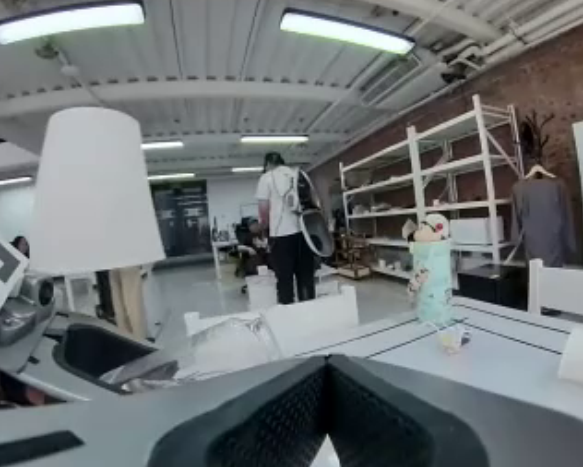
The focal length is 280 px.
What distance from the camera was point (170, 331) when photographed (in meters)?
2.852

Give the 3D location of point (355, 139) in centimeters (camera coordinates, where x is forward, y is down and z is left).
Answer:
(526.0, -188.5, -124.5)

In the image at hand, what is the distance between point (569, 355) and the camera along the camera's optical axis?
0.730ft

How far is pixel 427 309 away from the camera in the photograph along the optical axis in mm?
505

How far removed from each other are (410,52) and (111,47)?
3097 mm

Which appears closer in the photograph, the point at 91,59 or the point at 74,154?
the point at 74,154

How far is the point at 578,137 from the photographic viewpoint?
1263 millimetres

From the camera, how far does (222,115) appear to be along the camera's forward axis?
442.3cm

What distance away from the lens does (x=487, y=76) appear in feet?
7.860

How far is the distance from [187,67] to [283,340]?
3.364 meters

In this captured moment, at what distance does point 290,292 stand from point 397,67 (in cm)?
275.7

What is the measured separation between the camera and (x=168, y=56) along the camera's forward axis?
103.16 inches

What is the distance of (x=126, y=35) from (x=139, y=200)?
2955 mm

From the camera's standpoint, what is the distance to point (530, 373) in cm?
27.8

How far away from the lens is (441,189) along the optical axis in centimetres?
332.2

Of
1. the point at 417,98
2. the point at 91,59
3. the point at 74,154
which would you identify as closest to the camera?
the point at 74,154

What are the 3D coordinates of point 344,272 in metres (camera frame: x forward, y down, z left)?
(4.421, 0.634, -0.842)

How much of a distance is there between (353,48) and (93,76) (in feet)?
9.961

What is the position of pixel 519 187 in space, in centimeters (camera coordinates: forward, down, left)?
(186.0, -38.0, -190.3)

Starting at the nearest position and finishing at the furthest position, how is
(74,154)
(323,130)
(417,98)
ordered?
(74,154)
(417,98)
(323,130)

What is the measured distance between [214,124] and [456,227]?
4.256m

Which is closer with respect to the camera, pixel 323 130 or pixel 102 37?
pixel 102 37

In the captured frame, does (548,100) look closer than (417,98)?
Yes
